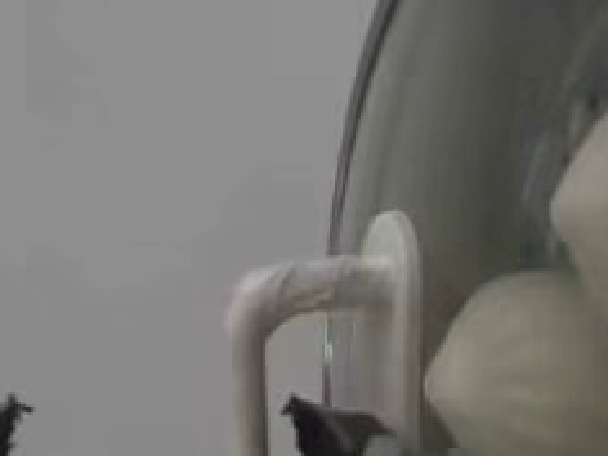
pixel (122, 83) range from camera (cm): 53.7
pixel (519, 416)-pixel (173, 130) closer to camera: pixel (519, 416)
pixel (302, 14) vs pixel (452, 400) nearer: pixel (452, 400)
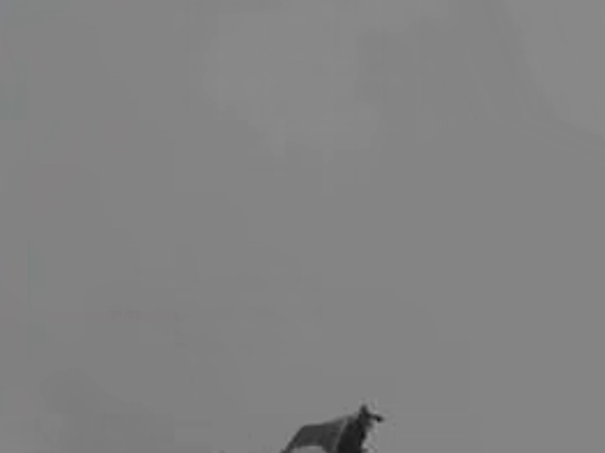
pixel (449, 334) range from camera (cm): 63.3
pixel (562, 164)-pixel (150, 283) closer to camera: pixel (562, 164)
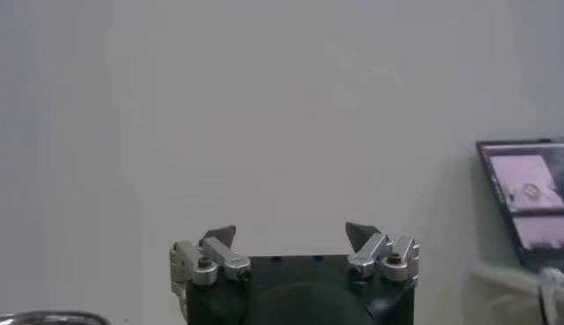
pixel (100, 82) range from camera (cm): 63.7
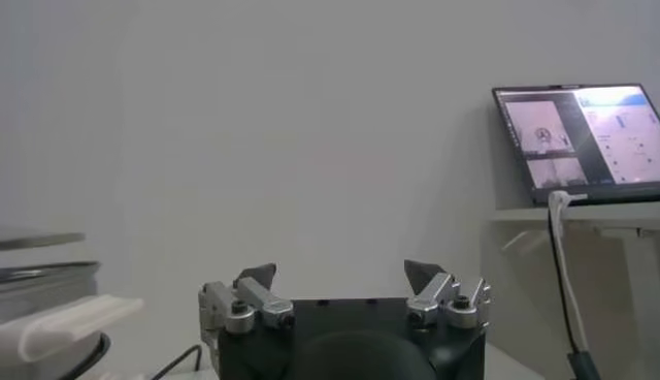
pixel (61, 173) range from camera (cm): 58.5
